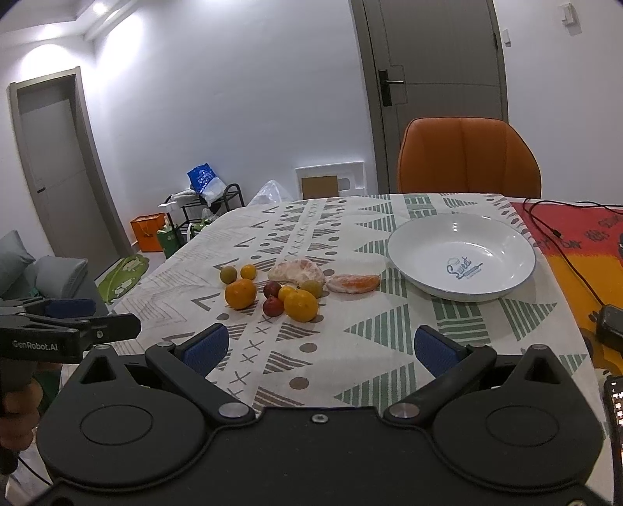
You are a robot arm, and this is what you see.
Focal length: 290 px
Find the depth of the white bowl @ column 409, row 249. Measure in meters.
0.40 m

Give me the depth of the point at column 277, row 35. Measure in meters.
1.43 m

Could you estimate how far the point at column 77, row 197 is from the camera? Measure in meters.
1.94 m

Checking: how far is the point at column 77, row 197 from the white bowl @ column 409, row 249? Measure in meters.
2.87 m

